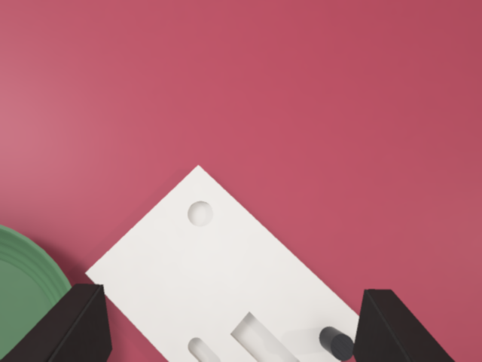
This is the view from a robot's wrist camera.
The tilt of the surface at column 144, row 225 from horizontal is 0°.
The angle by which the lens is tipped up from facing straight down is 15°.
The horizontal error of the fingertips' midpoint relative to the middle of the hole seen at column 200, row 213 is 2.0 inches.
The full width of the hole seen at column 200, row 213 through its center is 0.8 inches.
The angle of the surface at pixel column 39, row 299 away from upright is 90°.
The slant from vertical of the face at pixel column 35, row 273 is 53°.
